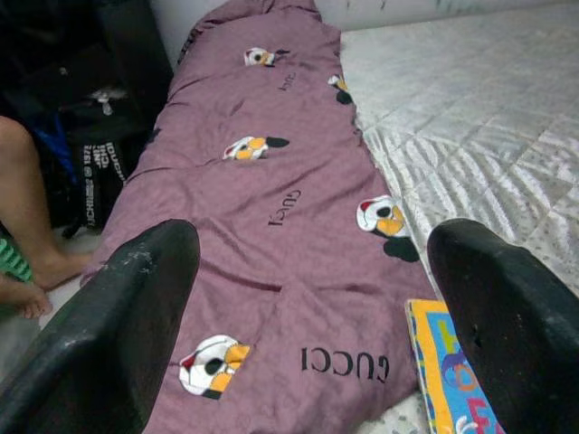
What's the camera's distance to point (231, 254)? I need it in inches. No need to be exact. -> 21 inches
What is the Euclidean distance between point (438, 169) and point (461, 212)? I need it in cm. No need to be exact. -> 11 centimetres
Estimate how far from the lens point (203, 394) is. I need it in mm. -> 372 millimetres
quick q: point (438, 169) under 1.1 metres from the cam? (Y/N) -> Y
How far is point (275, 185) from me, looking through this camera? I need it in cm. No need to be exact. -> 63 centimetres
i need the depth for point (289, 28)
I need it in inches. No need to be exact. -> 44 inches
